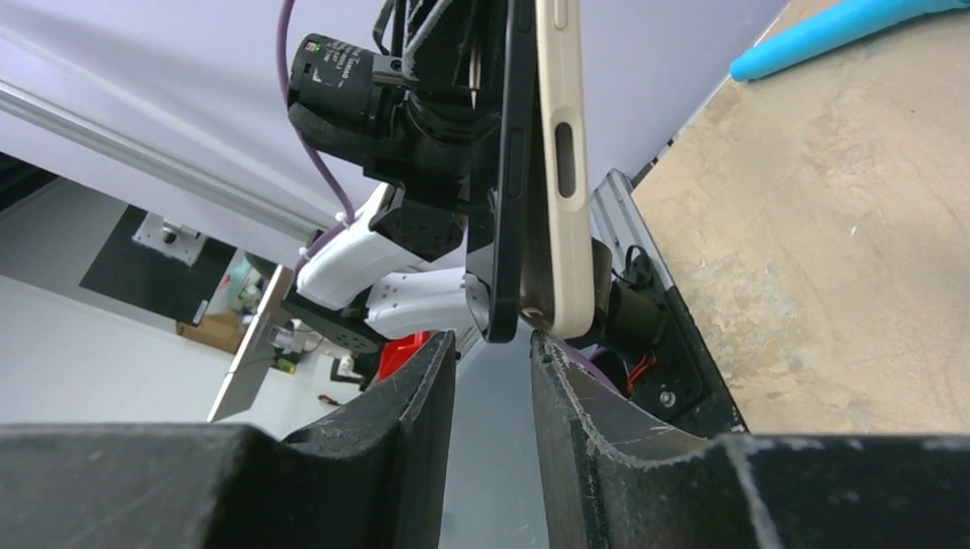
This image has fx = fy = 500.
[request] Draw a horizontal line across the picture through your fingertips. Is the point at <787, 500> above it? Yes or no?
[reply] no
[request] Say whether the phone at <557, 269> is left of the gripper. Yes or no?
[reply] no
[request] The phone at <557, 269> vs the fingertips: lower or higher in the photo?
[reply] higher
